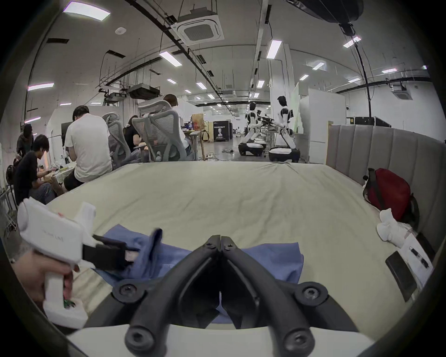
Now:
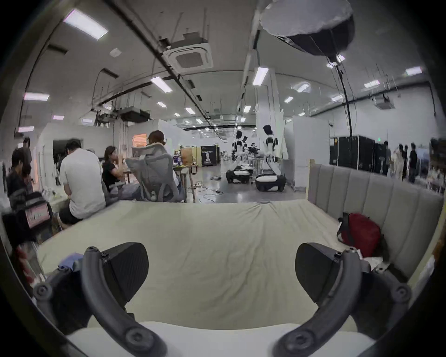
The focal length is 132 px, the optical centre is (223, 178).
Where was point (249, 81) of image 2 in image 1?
[262, 56]
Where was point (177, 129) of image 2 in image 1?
[188, 105]
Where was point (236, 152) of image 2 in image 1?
[249, 124]
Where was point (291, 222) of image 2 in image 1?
[312, 178]
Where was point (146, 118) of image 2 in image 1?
[156, 94]
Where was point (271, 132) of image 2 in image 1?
[286, 104]
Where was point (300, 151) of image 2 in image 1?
[316, 126]
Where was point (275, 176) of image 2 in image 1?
[289, 149]
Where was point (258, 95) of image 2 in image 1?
[272, 70]
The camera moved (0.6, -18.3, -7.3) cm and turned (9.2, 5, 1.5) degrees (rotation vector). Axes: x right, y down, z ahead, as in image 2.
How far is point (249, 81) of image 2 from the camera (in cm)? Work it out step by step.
In image 1: (262, 56)
Lens distortion: too large to triangulate
Depth ≈ 542.8 cm
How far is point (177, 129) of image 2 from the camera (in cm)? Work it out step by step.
In image 1: (188, 105)
Lens distortion: too large to triangulate
Depth ≈ 758.8 cm
